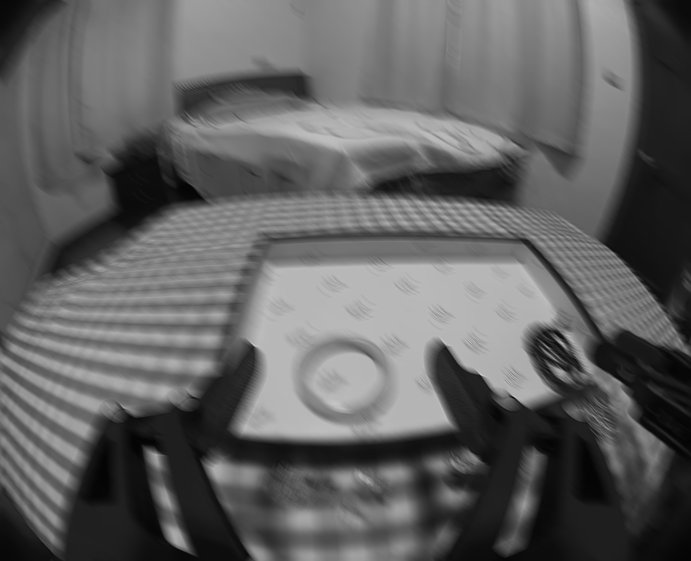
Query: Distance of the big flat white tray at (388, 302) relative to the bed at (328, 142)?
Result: 42.4 centimeters
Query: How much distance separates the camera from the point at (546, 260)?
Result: 25.5 centimeters
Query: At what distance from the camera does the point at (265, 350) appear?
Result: 20.6 centimeters
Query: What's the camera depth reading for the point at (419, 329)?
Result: 22.5 centimeters
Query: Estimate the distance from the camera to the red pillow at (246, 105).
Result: 161.1 centimeters
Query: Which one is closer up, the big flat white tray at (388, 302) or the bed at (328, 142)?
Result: the big flat white tray
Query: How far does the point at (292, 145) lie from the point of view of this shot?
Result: 58.2 centimeters
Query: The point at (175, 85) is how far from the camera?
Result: 139.7 centimeters
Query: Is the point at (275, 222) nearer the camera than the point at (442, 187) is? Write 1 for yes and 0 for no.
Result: 1
